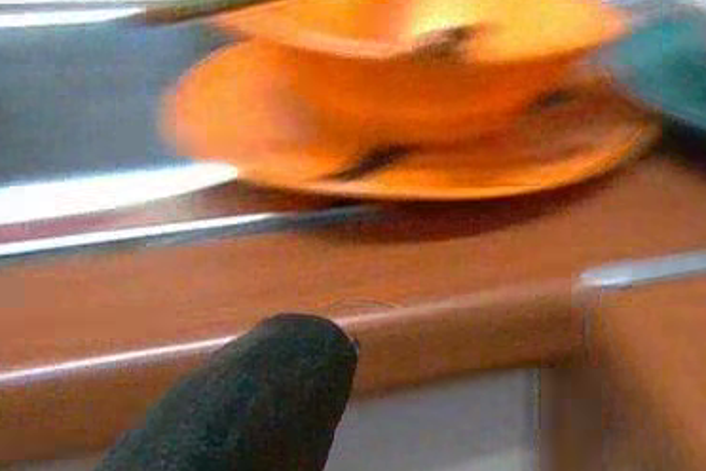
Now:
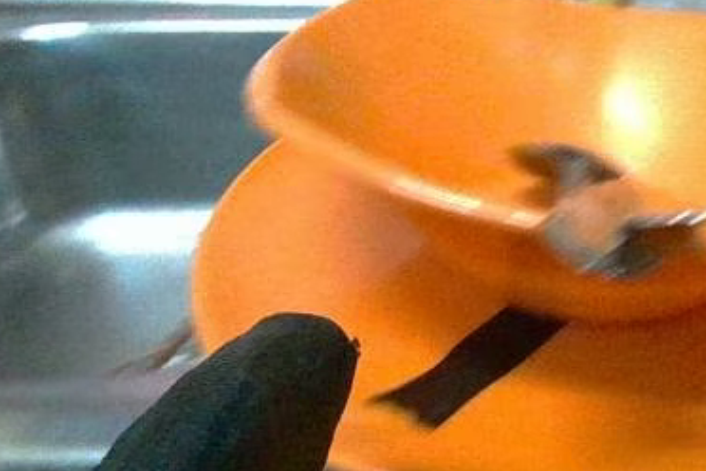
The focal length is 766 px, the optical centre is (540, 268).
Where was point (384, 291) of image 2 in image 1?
[302, 138]
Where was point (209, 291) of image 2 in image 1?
[198, 137]
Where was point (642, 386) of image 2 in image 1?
[464, 162]
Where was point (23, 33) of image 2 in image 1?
out of view
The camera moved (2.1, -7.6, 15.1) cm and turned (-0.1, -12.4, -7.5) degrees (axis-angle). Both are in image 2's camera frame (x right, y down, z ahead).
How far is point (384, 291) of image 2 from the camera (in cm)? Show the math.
In image 1: (302, 138)
Lens distortion: small
Without the rotation = (302, 138) rotated by (0.1, 12.4, 7.5) degrees = (492, 124)
Parallax in y = 124 - 291 = -167 px
Pixels from centre = 124 - 268 = -144 px
Depth = (focal length * move down - pixels from centre * move ahead) / parallax = (766 * (-7.6) - (-144) * 15.1) / (-167) = (-5821.6 - (-2174.4)) / (-167) = -3647.2 / (-167) = 21.8 cm
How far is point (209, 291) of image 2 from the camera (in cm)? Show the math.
In image 1: (198, 137)
Lens distortion: small
Without the rotation = (198, 137) rotated by (0.1, 12.4, 7.5) degrees = (400, 114)
Parallax in x = 400 - 209 = 191 px
Pixels from centre = 400 - 540 = -140 px
Depth = (focal length * move right - pixels from centre * move ahead) / parallax = (766 * 2.1 - (-140) * 15.1) / 191 = (1608.6 - (-2114)) / 191 = 3722.6 / 191 = 19.5 cm
